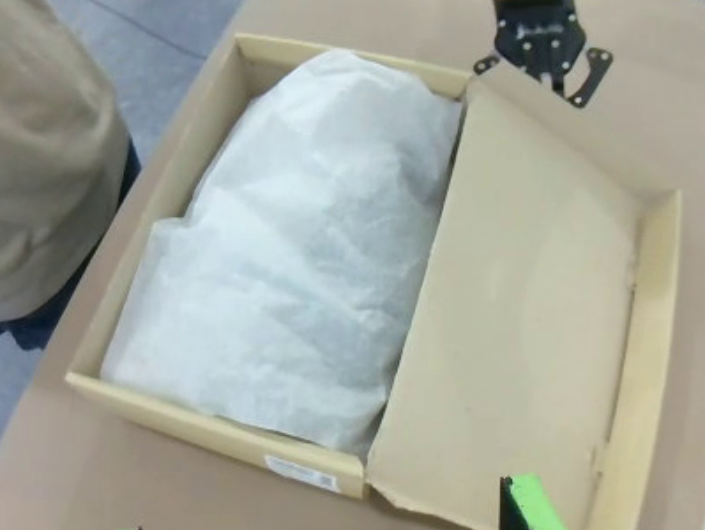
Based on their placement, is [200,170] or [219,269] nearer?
[219,269]

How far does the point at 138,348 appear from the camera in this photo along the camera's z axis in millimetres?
399

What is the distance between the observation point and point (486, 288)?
44.9 cm

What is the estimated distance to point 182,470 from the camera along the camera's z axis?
486mm

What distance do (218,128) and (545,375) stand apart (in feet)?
1.105

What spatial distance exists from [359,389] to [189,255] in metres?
0.149

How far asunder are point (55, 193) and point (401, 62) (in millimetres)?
384

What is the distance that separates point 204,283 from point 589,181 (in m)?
0.349

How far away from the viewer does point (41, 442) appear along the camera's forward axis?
495mm

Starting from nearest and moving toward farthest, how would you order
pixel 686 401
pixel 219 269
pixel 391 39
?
pixel 219 269 < pixel 686 401 < pixel 391 39

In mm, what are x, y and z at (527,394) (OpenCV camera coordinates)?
(129, 92, 449)

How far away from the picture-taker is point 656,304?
50.3cm

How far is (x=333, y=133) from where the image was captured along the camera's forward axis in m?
0.482

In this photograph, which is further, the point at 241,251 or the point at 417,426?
the point at 241,251

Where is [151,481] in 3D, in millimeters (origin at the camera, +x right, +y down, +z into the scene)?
(-162, 176, 481)

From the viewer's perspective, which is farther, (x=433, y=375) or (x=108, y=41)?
(x=108, y=41)

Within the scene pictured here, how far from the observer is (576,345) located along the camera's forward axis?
1.602ft

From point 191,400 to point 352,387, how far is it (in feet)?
0.333

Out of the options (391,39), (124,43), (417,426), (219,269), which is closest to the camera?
(417,426)

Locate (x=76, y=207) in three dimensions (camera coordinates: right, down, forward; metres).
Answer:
(-0.309, -0.069, 0.676)

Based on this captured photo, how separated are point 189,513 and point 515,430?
0.259 m

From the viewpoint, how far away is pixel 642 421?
0.456 m

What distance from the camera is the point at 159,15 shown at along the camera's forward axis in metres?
1.999
